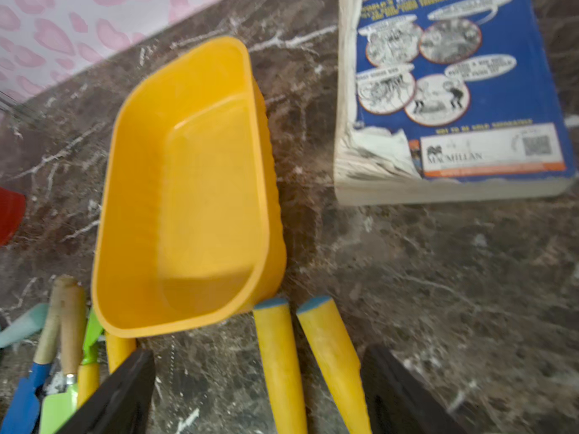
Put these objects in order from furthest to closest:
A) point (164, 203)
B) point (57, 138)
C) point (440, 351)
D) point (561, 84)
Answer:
point (57, 138), point (164, 203), point (561, 84), point (440, 351)

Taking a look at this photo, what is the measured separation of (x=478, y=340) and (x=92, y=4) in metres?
0.65

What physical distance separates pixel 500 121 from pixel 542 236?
0.226ft

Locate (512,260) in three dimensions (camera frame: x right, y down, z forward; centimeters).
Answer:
(13.3, 2.4, 19.2)

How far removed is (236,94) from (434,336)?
0.27 meters

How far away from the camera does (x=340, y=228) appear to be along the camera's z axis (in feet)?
0.76

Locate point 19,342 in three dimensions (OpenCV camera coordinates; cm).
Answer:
(-34.9, 15.2, 32.8)

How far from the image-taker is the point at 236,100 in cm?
30.7

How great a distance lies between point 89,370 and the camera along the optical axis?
244mm

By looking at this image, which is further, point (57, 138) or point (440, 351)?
point (57, 138)

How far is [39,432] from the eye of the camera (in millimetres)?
272

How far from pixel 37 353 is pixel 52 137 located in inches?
14.39

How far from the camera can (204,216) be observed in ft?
0.91

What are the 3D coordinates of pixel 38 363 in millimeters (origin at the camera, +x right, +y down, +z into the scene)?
(-277, 151, 283)

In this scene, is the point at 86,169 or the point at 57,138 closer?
the point at 86,169

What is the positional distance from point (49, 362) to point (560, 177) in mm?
464

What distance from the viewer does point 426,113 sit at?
0.678ft

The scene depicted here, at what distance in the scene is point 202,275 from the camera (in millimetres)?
257

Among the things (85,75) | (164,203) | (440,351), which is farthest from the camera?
(85,75)

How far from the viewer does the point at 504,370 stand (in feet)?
0.58

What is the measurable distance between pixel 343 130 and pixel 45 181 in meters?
0.50

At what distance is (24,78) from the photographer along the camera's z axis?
1.848 ft

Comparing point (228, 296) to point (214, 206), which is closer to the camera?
point (228, 296)
